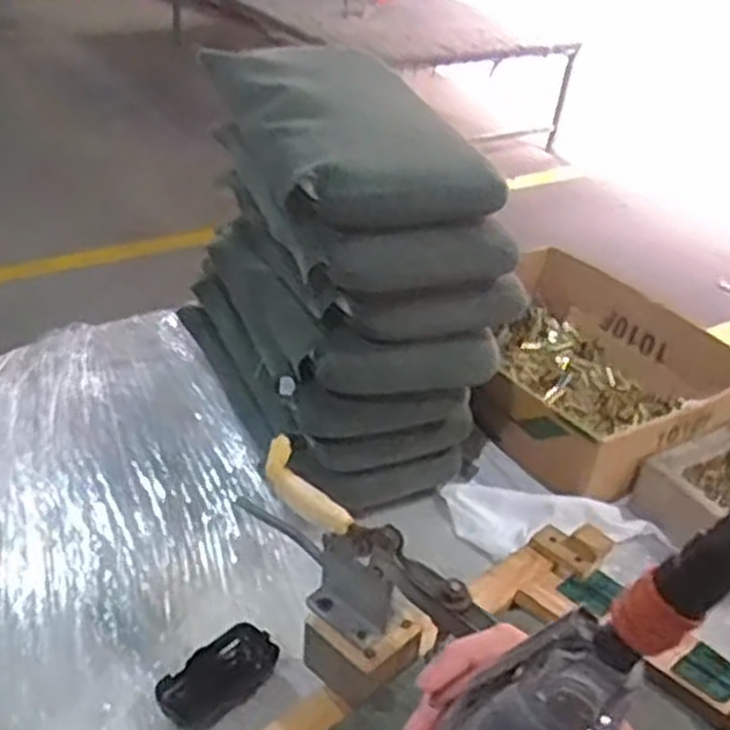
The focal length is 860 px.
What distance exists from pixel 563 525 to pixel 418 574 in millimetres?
341

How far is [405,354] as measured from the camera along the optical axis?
78.9 centimetres

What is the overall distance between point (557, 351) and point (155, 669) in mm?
676

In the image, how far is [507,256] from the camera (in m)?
0.821

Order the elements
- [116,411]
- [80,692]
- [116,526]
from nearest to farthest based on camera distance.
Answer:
[80,692]
[116,526]
[116,411]

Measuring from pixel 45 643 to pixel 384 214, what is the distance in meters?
0.485

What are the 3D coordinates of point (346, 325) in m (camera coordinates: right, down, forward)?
(-0.018, -0.037, 0.803)

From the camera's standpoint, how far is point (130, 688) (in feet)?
2.387

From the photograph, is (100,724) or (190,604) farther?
(190,604)

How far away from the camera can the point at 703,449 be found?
962mm

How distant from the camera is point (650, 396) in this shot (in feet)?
3.657

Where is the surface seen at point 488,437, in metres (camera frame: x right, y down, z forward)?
(0.147, 0.087, 1.039)

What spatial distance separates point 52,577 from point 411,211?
0.485 m

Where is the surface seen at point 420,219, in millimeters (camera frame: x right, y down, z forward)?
(50, -131, 774)

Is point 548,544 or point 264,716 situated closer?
point 264,716

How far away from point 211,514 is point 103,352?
34.9 cm

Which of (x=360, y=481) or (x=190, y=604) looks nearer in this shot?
(x=190, y=604)

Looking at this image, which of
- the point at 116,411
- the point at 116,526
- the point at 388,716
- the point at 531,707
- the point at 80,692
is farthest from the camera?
the point at 116,411

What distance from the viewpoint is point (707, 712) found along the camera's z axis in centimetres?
70.2

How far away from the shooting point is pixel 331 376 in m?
0.796

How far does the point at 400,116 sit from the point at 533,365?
0.405 metres

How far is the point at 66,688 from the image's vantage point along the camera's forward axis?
717 millimetres

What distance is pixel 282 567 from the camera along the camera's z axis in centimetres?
85.7
